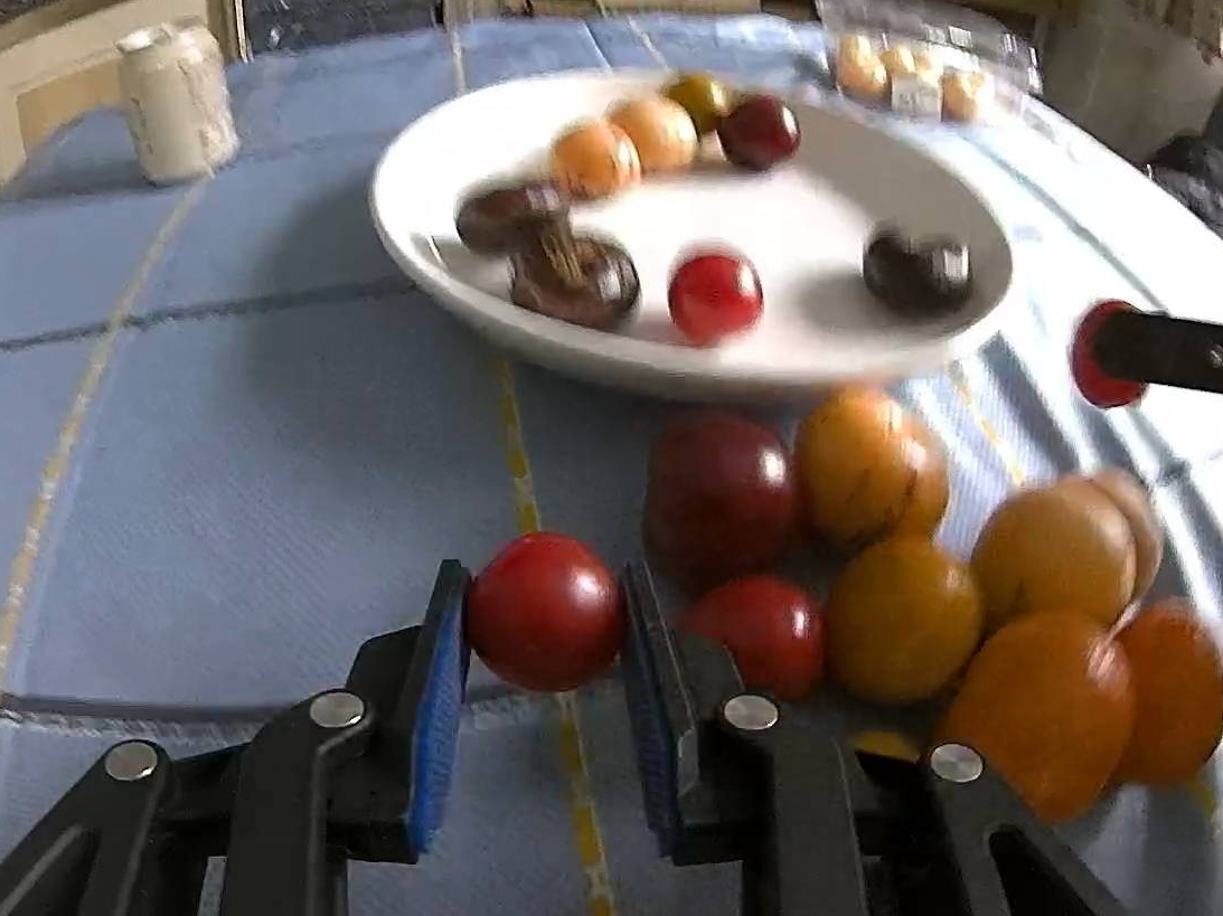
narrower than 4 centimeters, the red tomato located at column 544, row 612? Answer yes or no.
yes
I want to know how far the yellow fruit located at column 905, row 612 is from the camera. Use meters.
0.122
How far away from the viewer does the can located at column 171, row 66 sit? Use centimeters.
30.2
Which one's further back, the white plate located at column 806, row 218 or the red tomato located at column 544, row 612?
white plate
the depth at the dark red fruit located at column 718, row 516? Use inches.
5.7
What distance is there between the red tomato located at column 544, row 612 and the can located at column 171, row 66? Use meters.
0.358
